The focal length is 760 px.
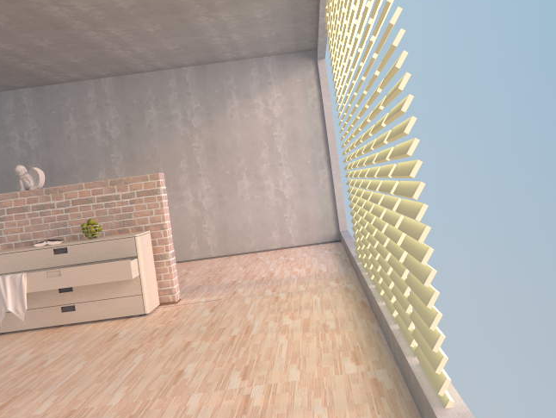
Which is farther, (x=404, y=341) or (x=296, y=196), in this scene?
(x=296, y=196)

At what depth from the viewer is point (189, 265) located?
369 inches

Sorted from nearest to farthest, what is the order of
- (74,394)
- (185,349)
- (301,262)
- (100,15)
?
1. (74,394)
2. (185,349)
3. (100,15)
4. (301,262)

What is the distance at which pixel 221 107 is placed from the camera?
9.77m

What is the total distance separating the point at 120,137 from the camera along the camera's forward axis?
985 centimetres

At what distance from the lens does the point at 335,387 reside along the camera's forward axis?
10.3ft

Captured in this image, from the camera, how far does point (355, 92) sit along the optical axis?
4006 mm

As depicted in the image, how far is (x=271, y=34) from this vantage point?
326 inches

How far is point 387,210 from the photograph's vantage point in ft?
11.0

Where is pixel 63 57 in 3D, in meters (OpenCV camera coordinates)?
(-2.28, -1.61, 8.16)

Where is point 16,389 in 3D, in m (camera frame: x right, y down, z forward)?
(-1.30, 0.90, 3.91)

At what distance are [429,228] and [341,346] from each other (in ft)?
5.73

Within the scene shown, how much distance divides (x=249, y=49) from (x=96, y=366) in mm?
5620

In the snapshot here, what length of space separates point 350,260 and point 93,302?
8.43 ft

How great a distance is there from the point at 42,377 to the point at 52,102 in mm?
6399

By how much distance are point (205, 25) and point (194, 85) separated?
2.37m

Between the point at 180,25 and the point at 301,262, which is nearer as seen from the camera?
the point at 180,25

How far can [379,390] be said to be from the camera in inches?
118

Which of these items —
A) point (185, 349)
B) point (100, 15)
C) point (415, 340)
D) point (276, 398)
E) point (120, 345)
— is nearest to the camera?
point (415, 340)

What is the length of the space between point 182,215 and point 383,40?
7573 mm

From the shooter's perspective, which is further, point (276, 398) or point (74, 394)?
point (74, 394)

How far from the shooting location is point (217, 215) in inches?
387

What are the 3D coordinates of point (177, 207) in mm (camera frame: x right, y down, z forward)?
(-1281, -24, 9847)
